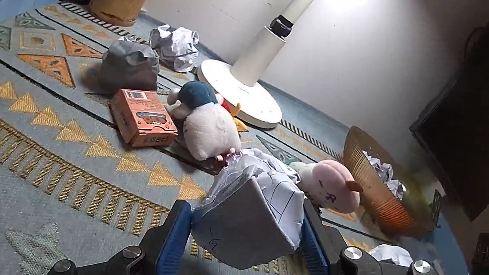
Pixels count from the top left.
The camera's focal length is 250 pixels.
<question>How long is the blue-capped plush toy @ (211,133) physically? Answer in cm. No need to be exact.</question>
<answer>About 7 centimetres</answer>
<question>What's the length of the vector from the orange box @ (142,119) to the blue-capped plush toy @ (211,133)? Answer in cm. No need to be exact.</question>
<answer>About 6 centimetres</answer>
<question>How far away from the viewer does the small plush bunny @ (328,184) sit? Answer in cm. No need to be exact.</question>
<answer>About 19 centimetres</answer>
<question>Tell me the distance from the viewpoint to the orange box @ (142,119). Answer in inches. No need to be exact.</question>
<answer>About 7 inches</answer>
